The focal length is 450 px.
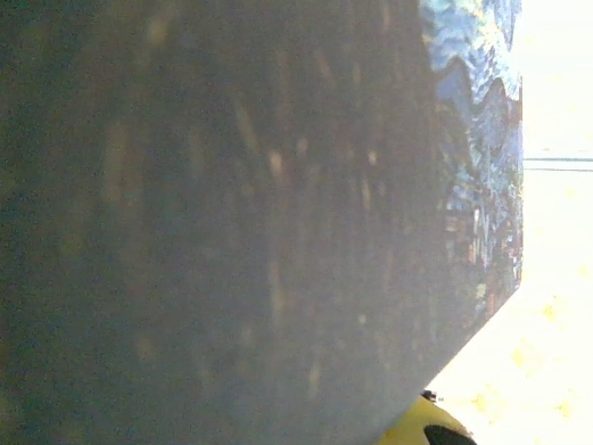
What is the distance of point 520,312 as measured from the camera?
745 millimetres

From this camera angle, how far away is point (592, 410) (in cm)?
69.1

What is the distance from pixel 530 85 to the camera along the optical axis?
2.146 feet

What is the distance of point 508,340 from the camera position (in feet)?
2.40

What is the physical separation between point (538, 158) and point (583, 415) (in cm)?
41.8

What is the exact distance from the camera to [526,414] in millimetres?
694

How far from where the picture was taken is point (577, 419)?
0.69 m

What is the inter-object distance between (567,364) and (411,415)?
2.583 ft

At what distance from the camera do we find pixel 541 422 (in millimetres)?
689

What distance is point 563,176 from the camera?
0.82 metres

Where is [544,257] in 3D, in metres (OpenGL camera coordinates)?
(0.419, -0.059, -0.774)

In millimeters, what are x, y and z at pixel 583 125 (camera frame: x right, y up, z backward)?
(463, 157, -736)

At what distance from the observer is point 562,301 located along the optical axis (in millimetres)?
748

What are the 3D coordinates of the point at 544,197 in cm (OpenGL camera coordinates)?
(43.9, 4.5, -80.8)

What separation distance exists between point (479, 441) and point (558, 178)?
0.47 meters

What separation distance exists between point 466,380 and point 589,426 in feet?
0.58
